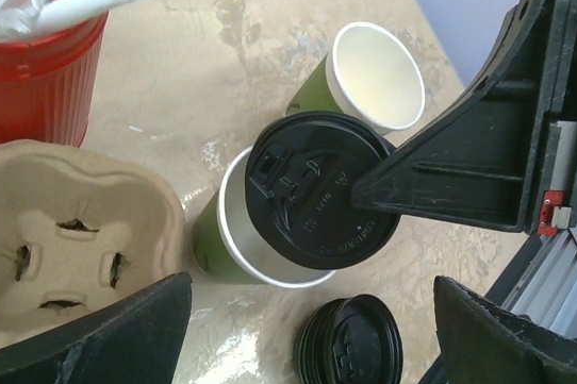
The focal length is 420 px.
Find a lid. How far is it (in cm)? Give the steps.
Position in the image: (317, 188)
Endpoints: (313, 112), (328, 270)
Apparent span = √((328 − 313)² + (270 − 112)²) = 159 px
Physical span ≈ 7.7 cm
Depth = focal length × physical span / apparent span = 420 × 7.7 / 159 = 20.3 cm
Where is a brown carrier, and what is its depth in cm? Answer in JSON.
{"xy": [72, 232], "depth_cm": 23.5}
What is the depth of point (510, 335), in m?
0.092
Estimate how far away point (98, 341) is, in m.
0.089
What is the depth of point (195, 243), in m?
0.300
